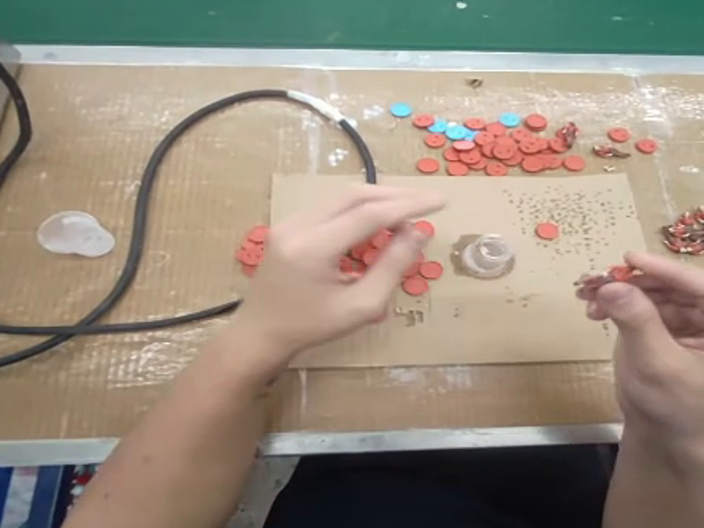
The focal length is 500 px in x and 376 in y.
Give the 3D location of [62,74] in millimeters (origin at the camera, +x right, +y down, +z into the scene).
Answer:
(-239, -211, 430)

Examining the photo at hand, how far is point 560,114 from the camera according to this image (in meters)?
0.41

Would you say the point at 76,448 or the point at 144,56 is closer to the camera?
the point at 76,448

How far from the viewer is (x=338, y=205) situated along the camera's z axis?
0.23 meters

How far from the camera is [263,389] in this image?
27.9 cm

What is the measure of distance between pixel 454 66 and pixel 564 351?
1.086 ft

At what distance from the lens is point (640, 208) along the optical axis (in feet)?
1.24

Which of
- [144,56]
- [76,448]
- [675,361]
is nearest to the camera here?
[675,361]

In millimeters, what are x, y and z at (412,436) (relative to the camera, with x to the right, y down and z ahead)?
(42, 153, 336)

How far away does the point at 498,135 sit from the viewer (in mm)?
398

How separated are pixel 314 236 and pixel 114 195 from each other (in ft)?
0.80

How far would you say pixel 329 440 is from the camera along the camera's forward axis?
0.33 meters

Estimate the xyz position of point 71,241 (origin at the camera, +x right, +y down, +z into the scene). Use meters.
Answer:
(-0.191, -0.021, 0.358)

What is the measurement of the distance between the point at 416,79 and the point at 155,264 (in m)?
0.29

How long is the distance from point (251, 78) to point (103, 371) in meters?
0.33

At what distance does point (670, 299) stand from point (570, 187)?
7.00 inches

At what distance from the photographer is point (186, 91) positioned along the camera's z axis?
0.42m

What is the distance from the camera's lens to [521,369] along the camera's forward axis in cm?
34.3

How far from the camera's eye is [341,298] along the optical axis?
24.1cm

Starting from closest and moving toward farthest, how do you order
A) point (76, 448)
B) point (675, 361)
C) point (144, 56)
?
point (675, 361) < point (76, 448) < point (144, 56)

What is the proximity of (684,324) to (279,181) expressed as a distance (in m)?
0.30

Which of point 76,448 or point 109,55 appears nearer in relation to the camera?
point 76,448
